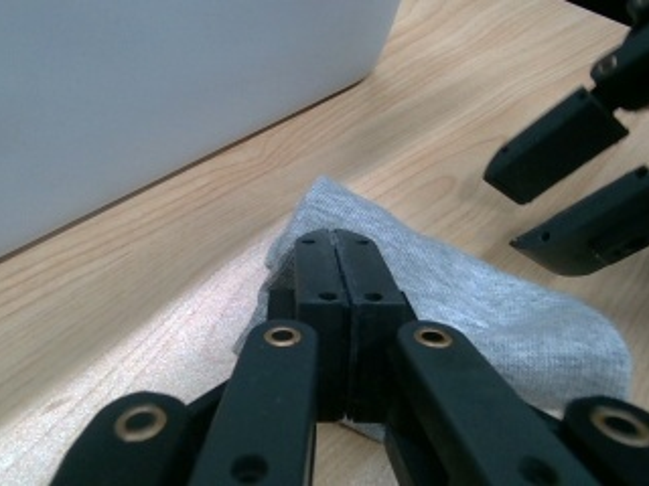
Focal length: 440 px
From where the picture was taken, the spot at pixel (589, 98) is about 14.1 centimetres away.
The spot at pixel (86, 282) has a depth from the camera of 12.4 centimetres.
Between the spot at pixel (228, 351) and the spot at pixel (258, 246), the one that lies farther from the camera is the spot at pixel (258, 246).
From the lens, the spot at pixel (278, 33) is about 14.8 centimetres away.
The distance between the lens and the spot at pixel (122, 343) is 11.5 centimetres.
The depth of the spot at pixel (80, 201) is 13.0 centimetres.
